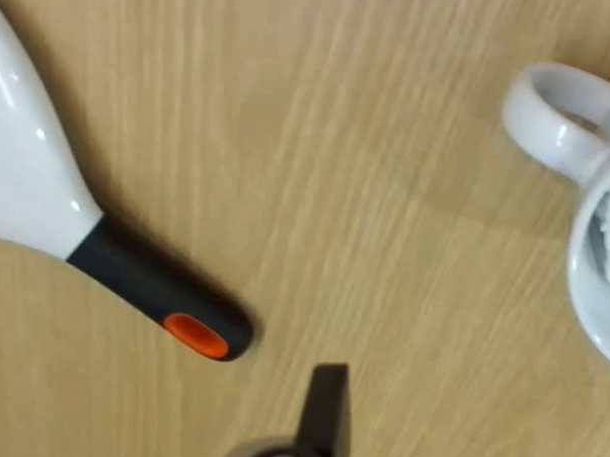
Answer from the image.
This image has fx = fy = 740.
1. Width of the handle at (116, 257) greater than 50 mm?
no
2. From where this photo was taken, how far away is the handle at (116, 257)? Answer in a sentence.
The depth is 375 mm.
